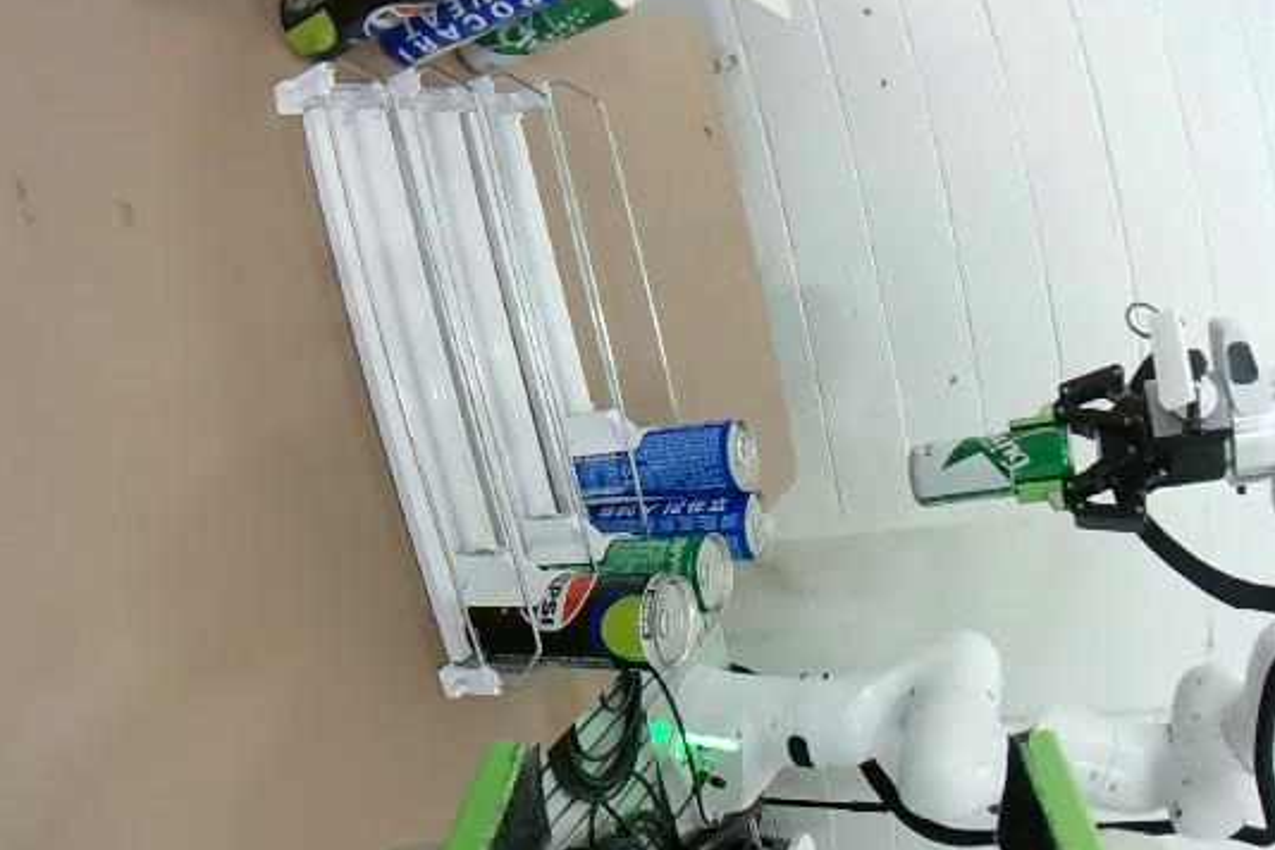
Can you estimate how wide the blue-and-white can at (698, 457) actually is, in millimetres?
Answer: 47 millimetres
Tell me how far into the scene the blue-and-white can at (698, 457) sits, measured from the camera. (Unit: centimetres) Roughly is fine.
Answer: 58 centimetres
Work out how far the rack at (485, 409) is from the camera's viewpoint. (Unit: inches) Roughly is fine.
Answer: 22 inches
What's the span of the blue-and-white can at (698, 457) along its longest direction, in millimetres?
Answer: 133 millimetres
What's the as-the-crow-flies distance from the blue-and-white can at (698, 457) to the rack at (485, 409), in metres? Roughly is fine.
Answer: 0.15 metres
